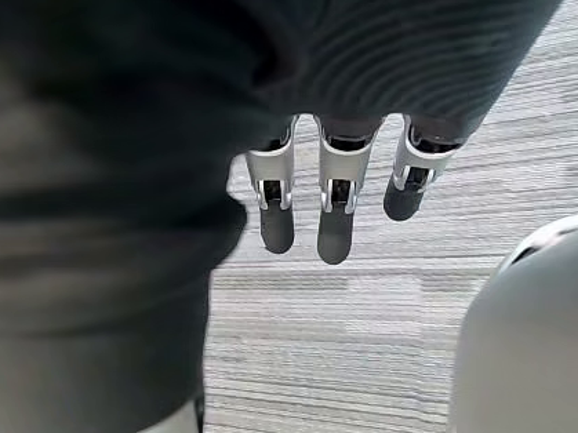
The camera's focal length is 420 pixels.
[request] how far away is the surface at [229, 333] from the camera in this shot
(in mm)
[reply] 623 mm
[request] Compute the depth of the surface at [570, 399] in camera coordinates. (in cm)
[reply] 12.4 cm
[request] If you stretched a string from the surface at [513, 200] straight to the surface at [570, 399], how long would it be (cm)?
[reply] 42.1 cm
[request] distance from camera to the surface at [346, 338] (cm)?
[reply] 54.0 cm
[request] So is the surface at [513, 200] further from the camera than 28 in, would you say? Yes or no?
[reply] no
